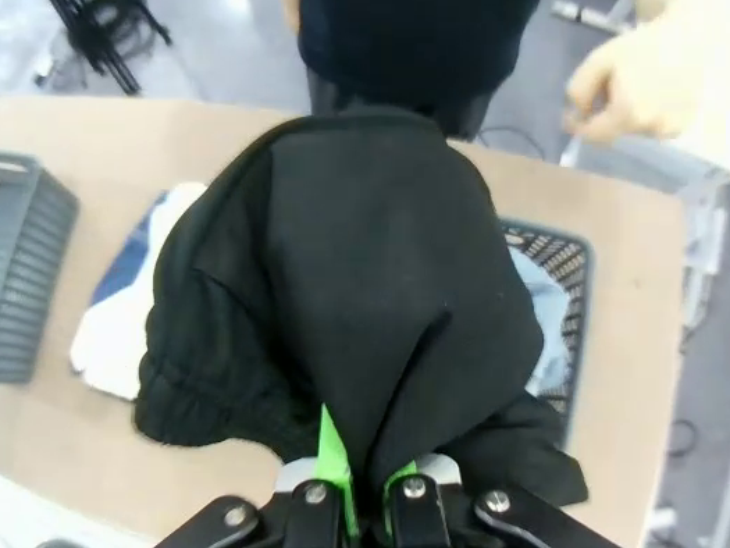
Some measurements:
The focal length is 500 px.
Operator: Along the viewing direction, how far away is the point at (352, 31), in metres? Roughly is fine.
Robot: 0.62
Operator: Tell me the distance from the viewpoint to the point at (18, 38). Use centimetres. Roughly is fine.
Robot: 175
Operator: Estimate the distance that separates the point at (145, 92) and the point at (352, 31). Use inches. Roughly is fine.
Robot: 55
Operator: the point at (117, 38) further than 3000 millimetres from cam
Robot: nope
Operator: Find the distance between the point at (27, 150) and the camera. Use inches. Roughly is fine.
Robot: 27
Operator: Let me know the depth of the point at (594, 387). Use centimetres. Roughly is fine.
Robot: 58
